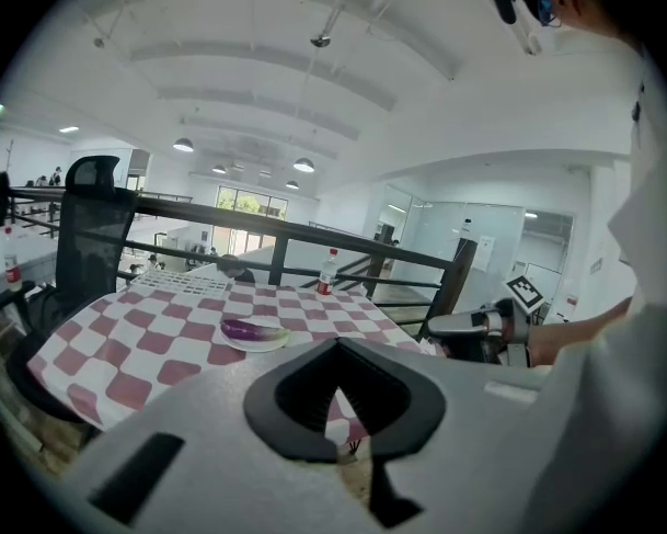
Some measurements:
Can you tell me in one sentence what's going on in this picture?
A gripper camera looks over a table with a red-and-white checkered cloth, holding a plate of food-like items and a bottle, beside a railing in a bright white indoor space, with a person's arm at the right.

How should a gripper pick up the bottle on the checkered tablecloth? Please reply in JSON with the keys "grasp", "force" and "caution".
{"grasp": "close the jaws around the sides of the bottle's body, keeping it upright", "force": "gentle but firm, so the bottle isn't squashed", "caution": "avoid tipping it over or bumping the railing behind it"}

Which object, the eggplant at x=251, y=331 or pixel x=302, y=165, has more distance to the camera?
Pixel x=302, y=165

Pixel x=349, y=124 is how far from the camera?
Roughly 3.40 m

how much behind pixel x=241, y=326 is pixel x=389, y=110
Roughly 2.20 m

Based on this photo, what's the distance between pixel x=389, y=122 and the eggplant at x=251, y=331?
Roughly 4.08 m

